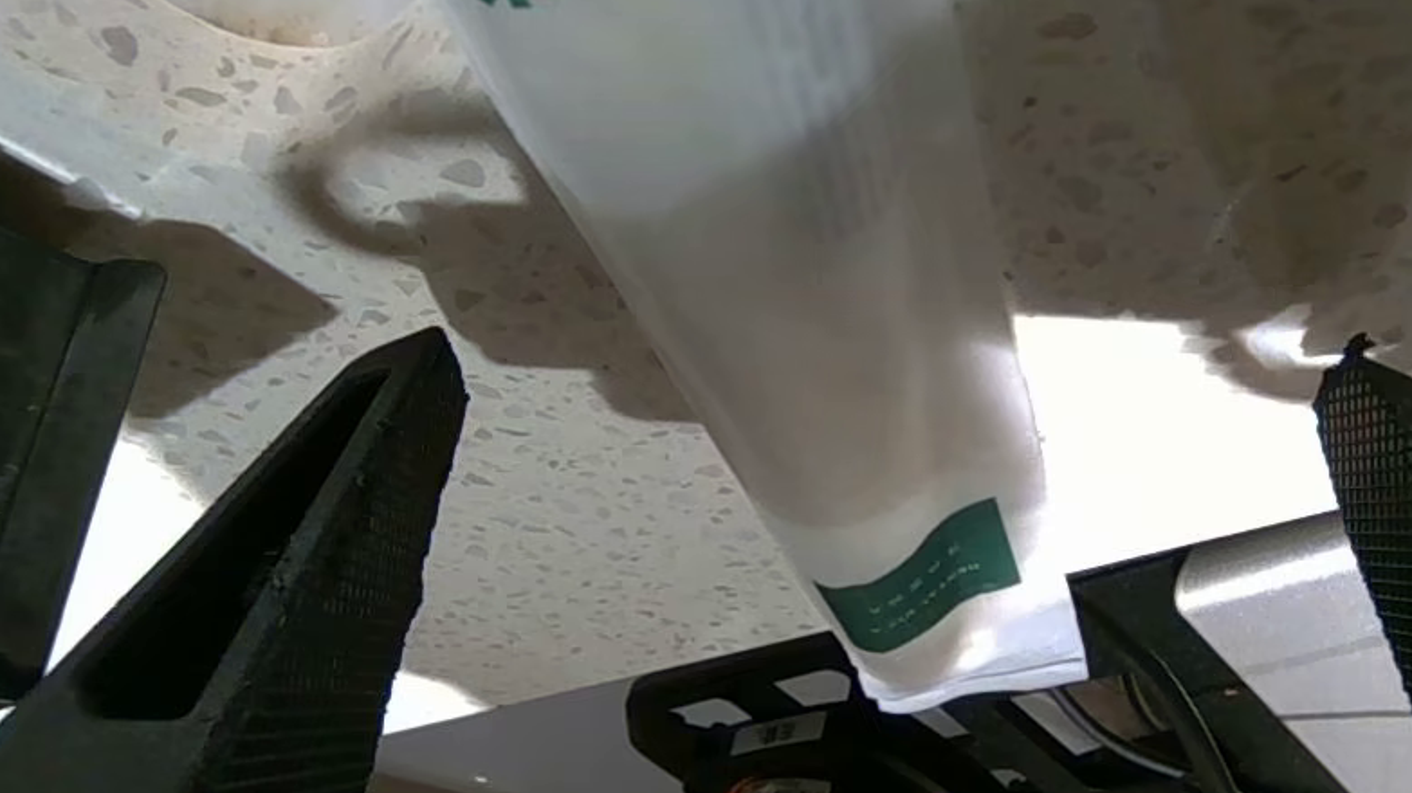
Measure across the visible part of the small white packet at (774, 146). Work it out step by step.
Real size ~ 3.6 cm
Endpoints: (597, 258), (960, 29)
Size in the image = sqrt((960 - 597)**2 + (258 - 29)**2) = 429 px
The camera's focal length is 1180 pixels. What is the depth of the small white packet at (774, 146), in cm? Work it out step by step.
Distance from the camera = focal length * real size / size in the image = 1180 * 3.6 / 429 = 9.9 cm
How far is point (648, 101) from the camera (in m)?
0.083
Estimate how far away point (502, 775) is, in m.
1.412
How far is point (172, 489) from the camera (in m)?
0.179
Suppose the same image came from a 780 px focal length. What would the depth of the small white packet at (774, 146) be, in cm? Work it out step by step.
Distance from the camera = focal length * real size / size in the image = 780 * 3.6 / 429 = 6.5 cm
